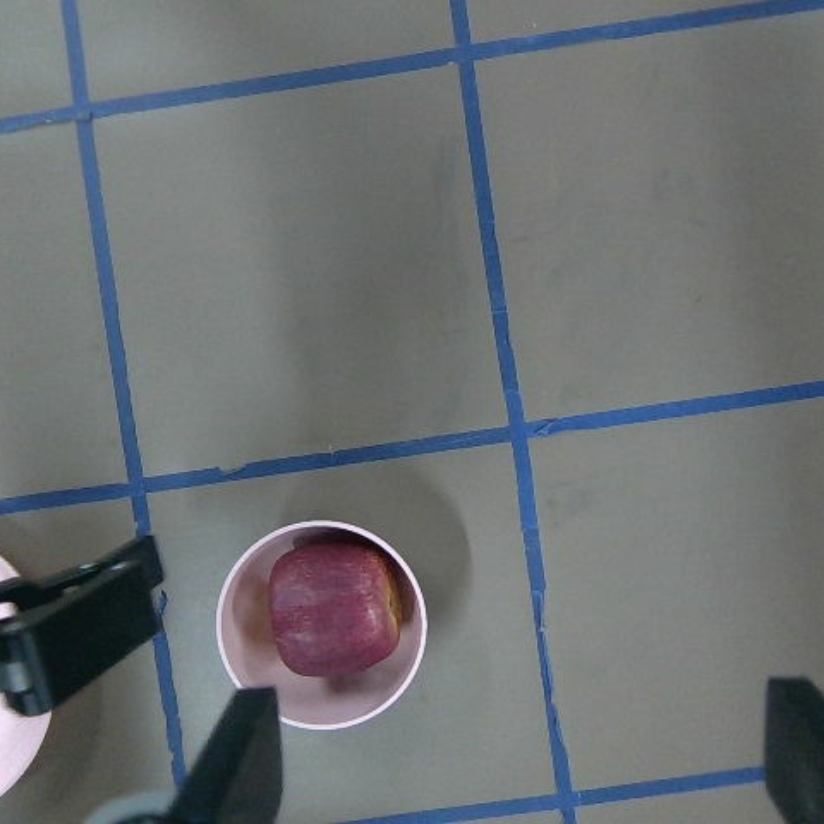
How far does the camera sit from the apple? approx. 17.2 inches
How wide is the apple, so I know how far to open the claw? approx. 2.8 inches
